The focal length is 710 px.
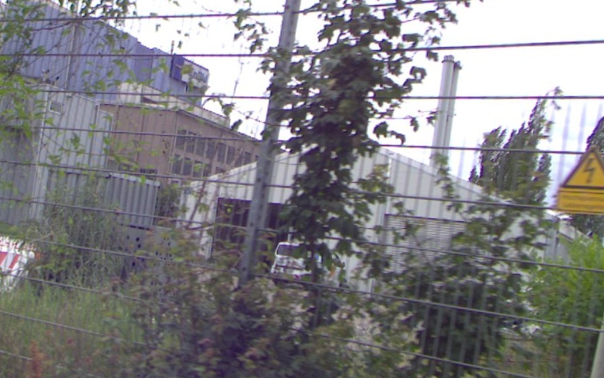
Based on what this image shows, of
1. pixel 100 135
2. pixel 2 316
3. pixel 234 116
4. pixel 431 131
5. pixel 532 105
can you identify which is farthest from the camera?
pixel 2 316

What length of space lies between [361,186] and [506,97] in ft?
2.21

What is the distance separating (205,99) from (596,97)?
159 centimetres

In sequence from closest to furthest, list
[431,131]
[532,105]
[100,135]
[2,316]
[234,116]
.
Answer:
[532,105]
[431,131]
[234,116]
[100,135]
[2,316]

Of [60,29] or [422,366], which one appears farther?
[60,29]

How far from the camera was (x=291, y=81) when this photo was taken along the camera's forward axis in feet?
10.9

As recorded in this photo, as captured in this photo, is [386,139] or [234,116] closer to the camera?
[386,139]

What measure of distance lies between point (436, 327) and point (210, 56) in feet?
4.99

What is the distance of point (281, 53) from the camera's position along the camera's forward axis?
3.16 m

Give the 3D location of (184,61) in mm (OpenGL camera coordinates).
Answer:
(-587, 609, -3530)

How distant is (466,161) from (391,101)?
0.49 metres

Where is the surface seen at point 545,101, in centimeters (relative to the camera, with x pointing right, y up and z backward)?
(92, 32, -302)

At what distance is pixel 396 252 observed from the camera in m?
3.08

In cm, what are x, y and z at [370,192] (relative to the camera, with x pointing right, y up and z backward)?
(29, -2, -324)

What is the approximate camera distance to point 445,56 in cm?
306

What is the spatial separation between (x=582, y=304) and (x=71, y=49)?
10.5m

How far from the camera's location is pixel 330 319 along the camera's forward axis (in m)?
3.21

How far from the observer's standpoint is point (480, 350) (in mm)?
2884

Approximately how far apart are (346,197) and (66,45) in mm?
1829

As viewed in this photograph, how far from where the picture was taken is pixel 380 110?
3.28 m

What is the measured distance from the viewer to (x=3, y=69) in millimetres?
3729

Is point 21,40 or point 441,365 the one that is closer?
point 441,365

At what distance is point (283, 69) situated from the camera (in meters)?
3.12
